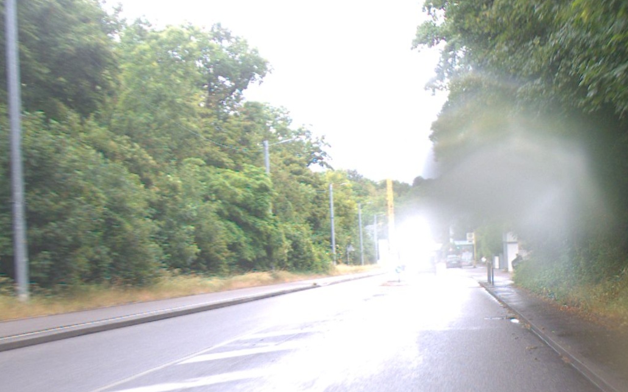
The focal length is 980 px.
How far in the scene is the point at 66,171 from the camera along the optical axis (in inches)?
1102

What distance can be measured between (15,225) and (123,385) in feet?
53.2

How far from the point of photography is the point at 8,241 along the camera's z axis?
87.5 ft

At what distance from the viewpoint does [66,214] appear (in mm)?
28682

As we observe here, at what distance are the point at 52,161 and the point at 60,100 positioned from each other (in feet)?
24.8

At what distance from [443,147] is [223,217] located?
43.1 ft

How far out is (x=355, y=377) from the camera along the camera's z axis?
41.7 ft

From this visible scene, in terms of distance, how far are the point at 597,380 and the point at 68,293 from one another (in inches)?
824

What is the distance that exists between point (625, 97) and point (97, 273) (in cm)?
2325

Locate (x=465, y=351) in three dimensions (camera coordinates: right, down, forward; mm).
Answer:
(2506, 2454, 16074)

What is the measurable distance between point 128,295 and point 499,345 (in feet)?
60.4

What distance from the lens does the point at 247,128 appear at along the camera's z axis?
7967 centimetres

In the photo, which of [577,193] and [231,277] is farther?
[231,277]

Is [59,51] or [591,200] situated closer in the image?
[591,200]

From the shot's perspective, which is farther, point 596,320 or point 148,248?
point 148,248

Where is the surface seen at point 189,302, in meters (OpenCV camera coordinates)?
(-4.20, 3.43, 33.48)

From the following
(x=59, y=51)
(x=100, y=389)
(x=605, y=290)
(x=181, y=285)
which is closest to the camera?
(x=100, y=389)

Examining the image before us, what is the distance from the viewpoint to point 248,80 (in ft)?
261

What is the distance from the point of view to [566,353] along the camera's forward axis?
15.1 metres

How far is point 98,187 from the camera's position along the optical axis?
33502mm

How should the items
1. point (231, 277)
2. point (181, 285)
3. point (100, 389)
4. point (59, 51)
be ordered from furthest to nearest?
point (231, 277) > point (181, 285) > point (59, 51) > point (100, 389)

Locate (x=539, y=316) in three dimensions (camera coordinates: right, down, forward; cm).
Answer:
(525, 267, 2245)

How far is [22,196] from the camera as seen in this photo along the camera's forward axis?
88.0 ft
